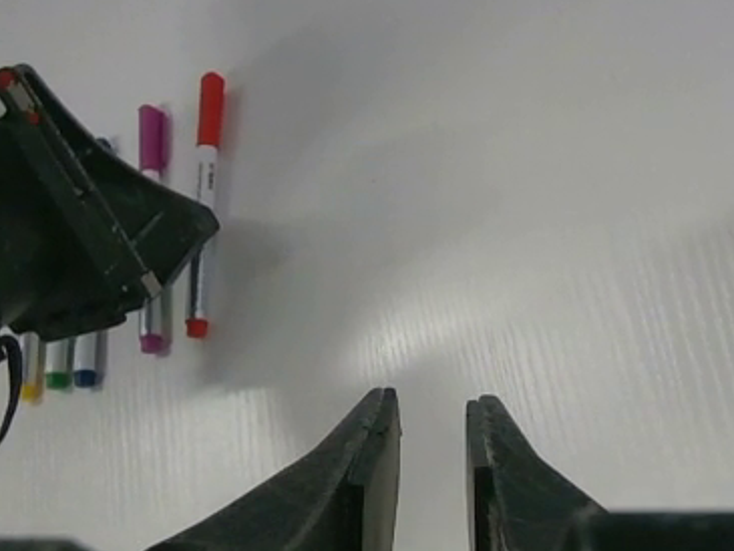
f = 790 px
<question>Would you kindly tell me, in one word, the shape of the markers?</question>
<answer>Cylindrical</answer>
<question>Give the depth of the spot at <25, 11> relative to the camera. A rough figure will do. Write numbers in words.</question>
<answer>Fifty-five centimetres</answer>
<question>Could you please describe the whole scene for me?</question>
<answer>Several colourful markers lie side by side on a pale, glossy surface, towards the left of the view. A dark mechanical part reaches in from the left and covers some of them. Two dark, tapered gripper fingers point in from the bottom edge.</answer>
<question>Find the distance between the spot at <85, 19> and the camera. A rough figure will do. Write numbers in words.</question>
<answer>Fifty-two centimetres</answer>
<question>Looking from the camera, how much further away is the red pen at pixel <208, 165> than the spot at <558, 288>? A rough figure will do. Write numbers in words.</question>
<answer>Eleven centimetres</answer>
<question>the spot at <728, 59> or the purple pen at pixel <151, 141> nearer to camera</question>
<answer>The spot at <728, 59></answer>
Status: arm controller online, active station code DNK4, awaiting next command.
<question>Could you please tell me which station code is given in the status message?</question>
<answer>The active station code is DNK4.</answer>
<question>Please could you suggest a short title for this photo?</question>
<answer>Robot gripper near coloured markers</answer>
